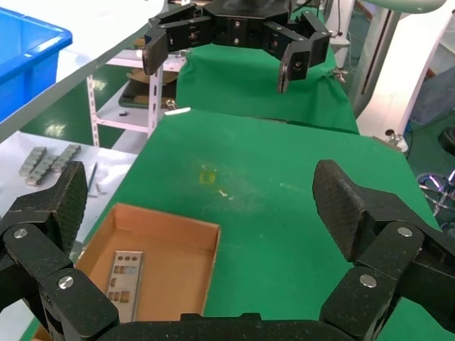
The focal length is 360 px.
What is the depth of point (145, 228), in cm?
60.1
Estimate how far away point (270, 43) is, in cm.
31.6
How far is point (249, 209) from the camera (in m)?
0.667
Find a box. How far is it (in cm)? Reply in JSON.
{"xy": [176, 240], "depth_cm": 59.4}
